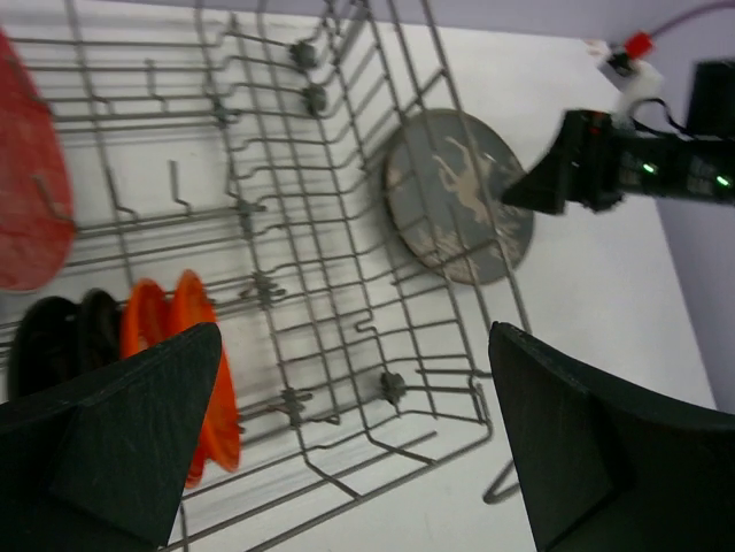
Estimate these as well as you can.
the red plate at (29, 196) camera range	33cm.
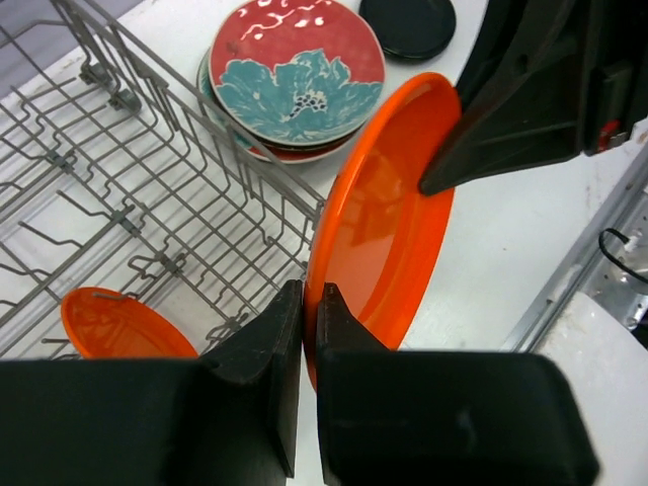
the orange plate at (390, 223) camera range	22cm.
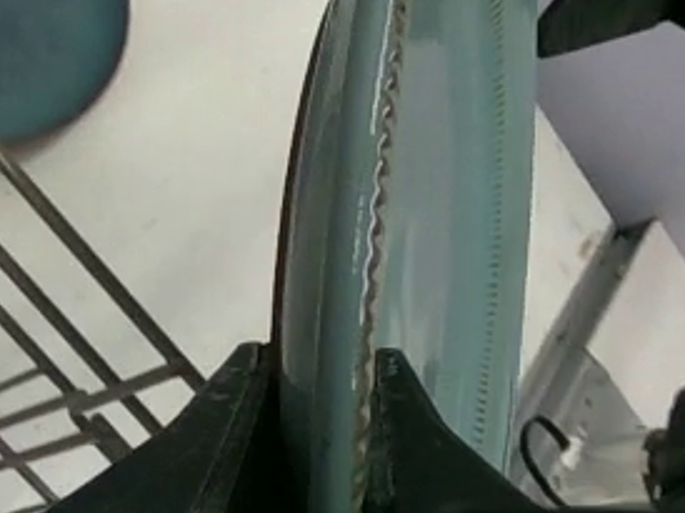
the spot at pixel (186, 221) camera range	57cm.
